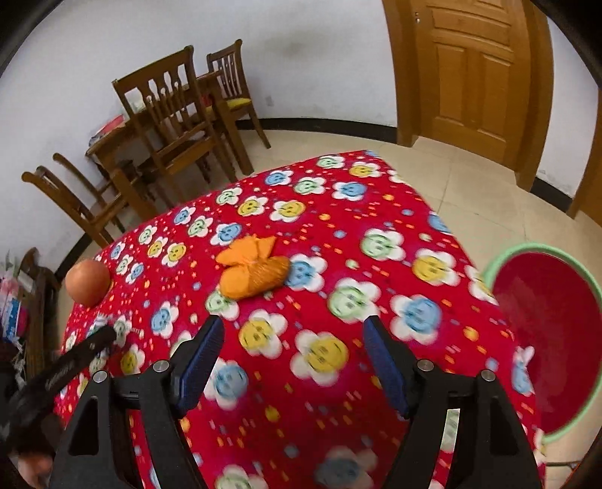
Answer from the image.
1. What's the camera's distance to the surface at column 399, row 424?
104 millimetres.
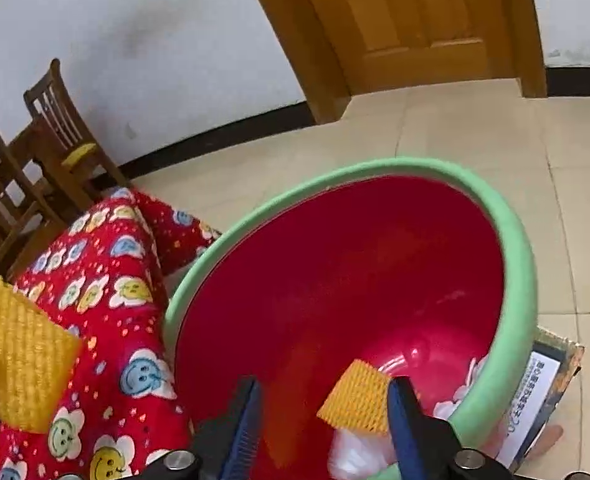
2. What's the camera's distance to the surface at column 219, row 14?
1412 millimetres.
